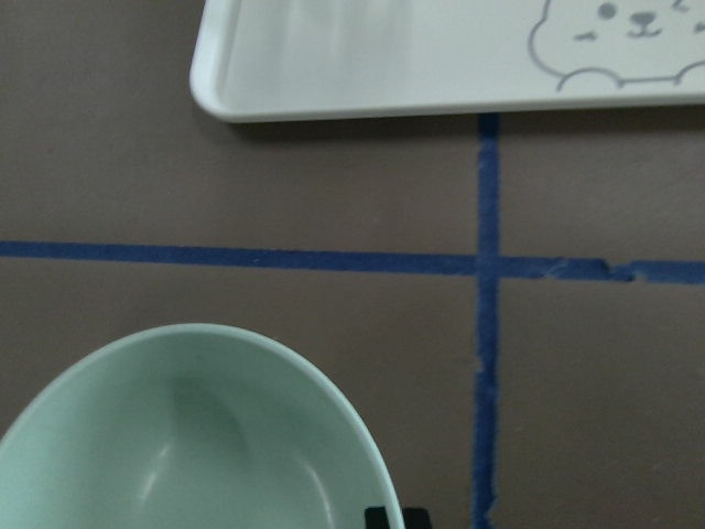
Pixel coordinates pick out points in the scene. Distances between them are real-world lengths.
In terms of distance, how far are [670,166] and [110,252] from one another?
28.1 centimetres

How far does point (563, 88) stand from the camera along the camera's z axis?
0.24m

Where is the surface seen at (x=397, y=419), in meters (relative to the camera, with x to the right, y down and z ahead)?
(0.018, 0.067, 0.218)

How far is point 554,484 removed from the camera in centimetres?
19.6

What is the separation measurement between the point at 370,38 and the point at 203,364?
19.4 centimetres

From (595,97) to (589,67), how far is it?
0.061ft

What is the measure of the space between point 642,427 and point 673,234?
0.08m

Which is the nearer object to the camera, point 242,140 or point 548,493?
point 548,493

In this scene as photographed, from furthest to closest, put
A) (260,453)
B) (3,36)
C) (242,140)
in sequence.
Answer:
(3,36)
(242,140)
(260,453)

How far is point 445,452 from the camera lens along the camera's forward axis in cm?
20.9

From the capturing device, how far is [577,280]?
216 millimetres

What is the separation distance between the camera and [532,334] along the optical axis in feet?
0.70

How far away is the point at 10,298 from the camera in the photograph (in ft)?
0.96

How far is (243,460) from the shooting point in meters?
0.20

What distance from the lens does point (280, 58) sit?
288 mm

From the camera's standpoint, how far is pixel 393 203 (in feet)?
0.81

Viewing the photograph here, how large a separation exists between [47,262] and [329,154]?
0.573 feet

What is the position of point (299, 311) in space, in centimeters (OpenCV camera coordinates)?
(-2.6, 2.3, 24.4)

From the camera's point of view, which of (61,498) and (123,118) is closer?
(61,498)

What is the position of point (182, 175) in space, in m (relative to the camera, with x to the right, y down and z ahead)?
(-0.096, -0.049, 0.285)

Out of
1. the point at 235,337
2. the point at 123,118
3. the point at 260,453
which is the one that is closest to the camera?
the point at 235,337

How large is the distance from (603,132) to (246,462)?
0.21 metres

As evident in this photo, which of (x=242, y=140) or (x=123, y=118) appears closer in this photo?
(x=242, y=140)
